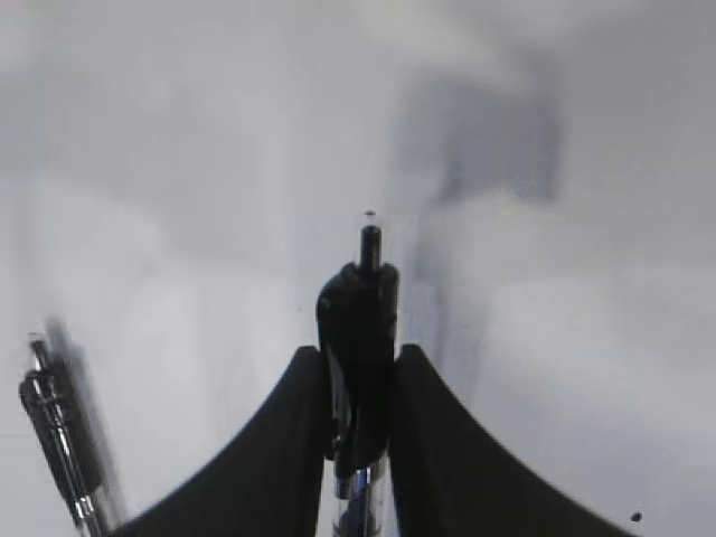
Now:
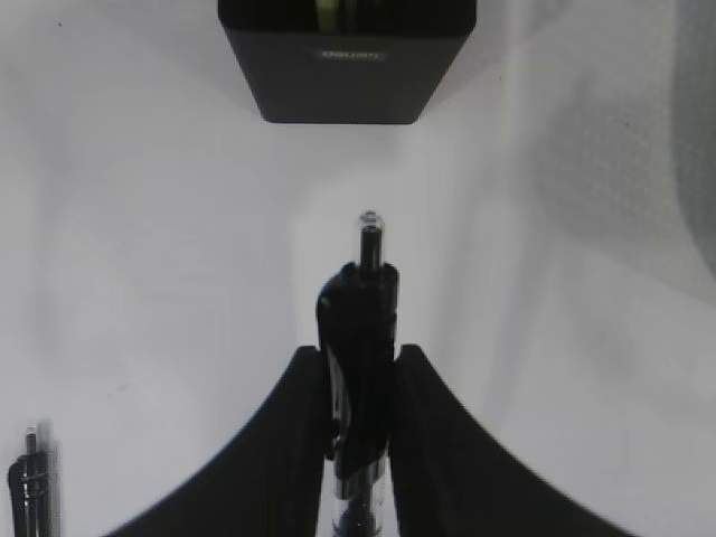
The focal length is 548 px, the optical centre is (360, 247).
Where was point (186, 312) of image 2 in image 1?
[224, 144]
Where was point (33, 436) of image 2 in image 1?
[39, 343]
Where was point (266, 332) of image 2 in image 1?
[360, 168]
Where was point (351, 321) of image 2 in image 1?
moved
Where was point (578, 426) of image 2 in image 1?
out of view
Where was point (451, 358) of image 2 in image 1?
[695, 187]
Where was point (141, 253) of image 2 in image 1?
[132, 47]
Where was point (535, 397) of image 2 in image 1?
out of view
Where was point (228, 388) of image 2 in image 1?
[309, 261]
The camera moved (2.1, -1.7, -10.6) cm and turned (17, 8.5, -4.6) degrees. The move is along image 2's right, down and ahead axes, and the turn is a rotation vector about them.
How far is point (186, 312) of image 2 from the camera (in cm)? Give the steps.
In image 1: (224, 144)
Lens distortion: small
Corrected for the turn = (224, 144) rotated by (-17, -8.5, 4.6) degrees = (139, 293)
Shift in x = 139 − 186 = -47 px
Pixels from centre = 139 − 360 = -221 px
Depth = (focal length × move right − pixels from centre × move ahead) / shift = (548 × 2.1 − (-221) × (-10.6)) / (-47) = (1150.8 − 2342.6) / (-47) = -1191.8 / (-47) = 25.4 cm
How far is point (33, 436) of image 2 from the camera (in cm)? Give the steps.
In image 1: (39, 343)
Lens distortion: small
Corrected for the turn = (39, 343) rotated by (-17, -8.5, 4.6) degrees = (-141, 511)
Shift in x = -141 − 33 = -174 px
Pixels from centre = -141 − 360 = -501 px
Depth = (focal length × move right − pixels from centre × move ahead) / shift = (548 × 2.1 − (-501) × (-10.6)) / (-174) = (1150.8 − 5310.6) / (-174) = -4159.8 / (-174) = 23.9 cm
